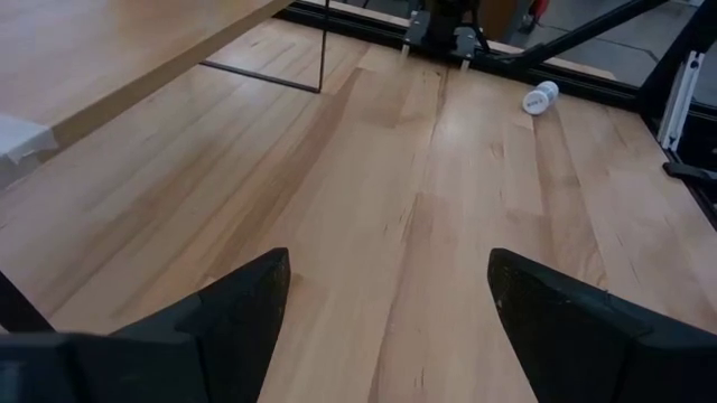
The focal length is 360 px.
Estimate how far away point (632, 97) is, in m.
0.621
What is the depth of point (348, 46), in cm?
63.1
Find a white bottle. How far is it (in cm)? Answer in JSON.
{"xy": [541, 96], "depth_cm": 54.4}
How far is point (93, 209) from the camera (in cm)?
29.4
